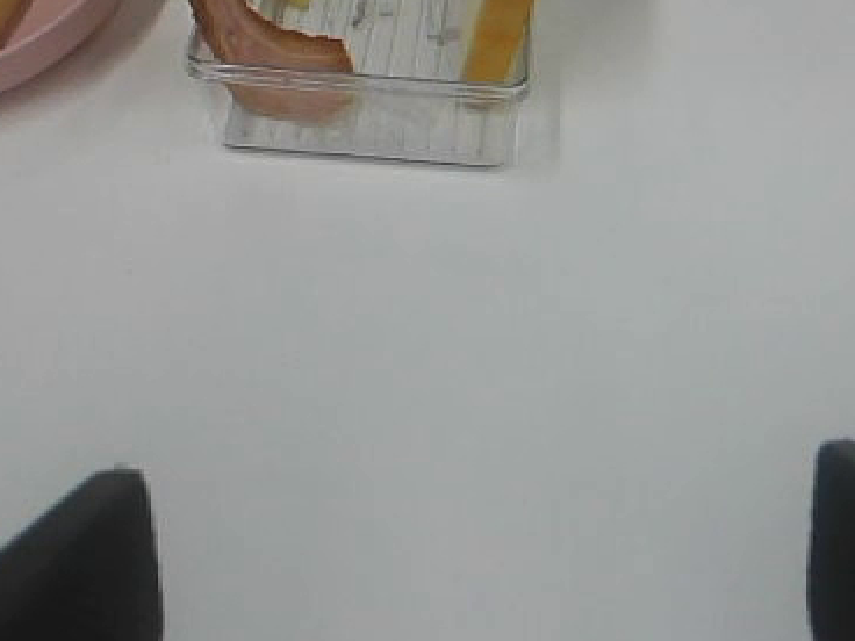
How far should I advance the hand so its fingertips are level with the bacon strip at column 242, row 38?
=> 35.9cm
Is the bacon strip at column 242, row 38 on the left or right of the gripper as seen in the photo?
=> Left
